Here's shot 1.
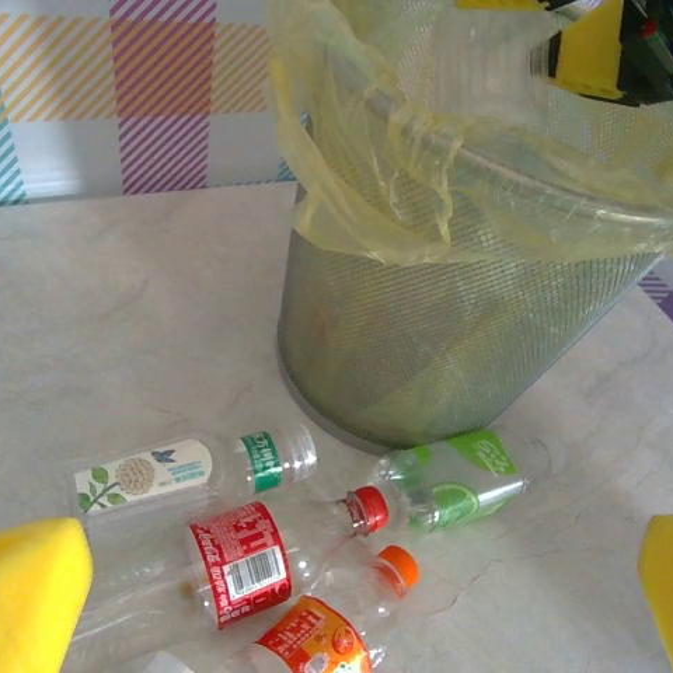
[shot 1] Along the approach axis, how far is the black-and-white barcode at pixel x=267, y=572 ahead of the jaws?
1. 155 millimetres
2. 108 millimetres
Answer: 1
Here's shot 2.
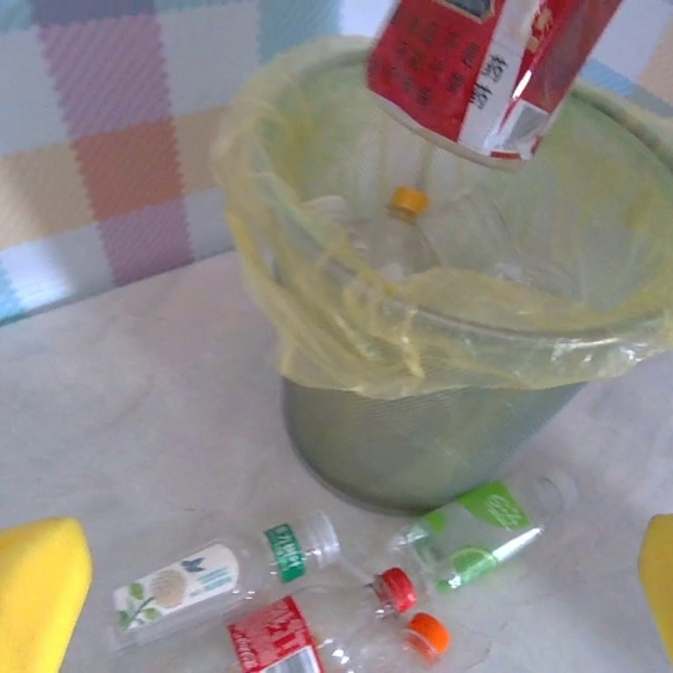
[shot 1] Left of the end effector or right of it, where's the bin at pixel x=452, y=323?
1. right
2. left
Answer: 1
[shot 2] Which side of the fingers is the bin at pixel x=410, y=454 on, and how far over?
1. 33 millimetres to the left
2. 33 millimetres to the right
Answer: 2
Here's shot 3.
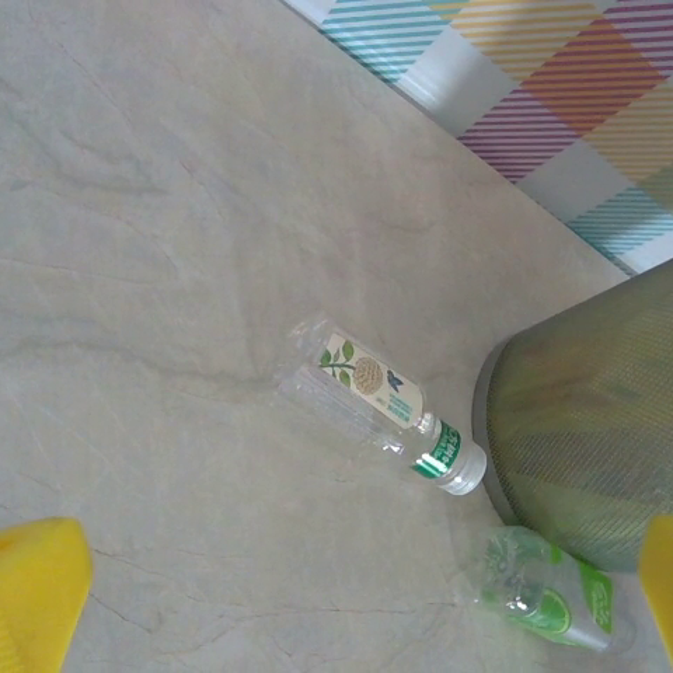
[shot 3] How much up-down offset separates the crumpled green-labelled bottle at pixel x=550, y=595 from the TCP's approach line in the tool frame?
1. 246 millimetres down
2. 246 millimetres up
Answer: 1
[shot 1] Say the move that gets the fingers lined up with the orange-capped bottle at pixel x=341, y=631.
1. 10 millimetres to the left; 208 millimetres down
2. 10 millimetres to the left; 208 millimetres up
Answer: 1
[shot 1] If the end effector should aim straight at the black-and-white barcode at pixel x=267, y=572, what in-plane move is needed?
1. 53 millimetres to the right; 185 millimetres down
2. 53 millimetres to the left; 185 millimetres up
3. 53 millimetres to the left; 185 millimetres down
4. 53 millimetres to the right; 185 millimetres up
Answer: 3
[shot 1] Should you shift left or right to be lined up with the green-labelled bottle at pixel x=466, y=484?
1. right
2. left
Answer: 1
